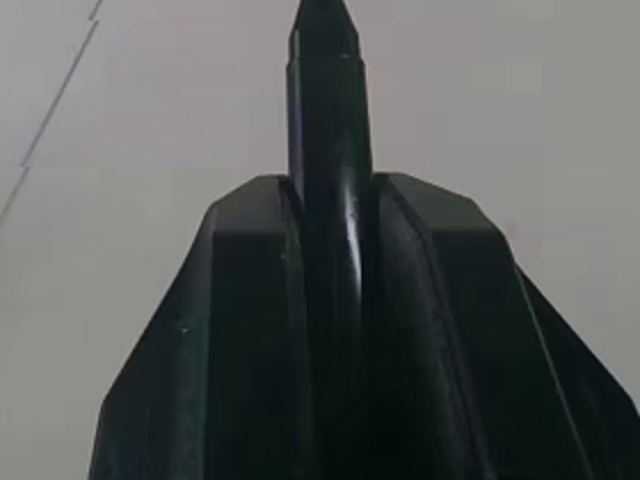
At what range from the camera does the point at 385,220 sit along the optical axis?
8.7 cm

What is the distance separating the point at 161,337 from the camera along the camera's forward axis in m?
0.074

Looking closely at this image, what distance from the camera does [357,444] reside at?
0.077 metres

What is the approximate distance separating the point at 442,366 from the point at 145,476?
22 millimetres

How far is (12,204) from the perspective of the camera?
275 mm

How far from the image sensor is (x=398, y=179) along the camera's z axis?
0.303ft

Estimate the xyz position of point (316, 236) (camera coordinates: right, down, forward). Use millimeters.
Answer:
(0, 0, 90)

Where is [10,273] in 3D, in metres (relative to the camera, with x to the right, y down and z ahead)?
(-0.092, 0.010, 0.265)

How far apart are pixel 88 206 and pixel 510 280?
213 millimetres

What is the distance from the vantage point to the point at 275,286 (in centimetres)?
7.2

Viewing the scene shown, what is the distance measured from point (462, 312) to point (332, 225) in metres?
0.023

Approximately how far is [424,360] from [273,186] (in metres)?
0.032

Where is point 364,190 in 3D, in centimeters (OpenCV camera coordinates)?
(0.4, -0.5, 9.3)

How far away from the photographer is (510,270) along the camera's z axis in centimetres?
7.4

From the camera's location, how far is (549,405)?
2.57 inches

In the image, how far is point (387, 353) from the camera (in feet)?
0.259
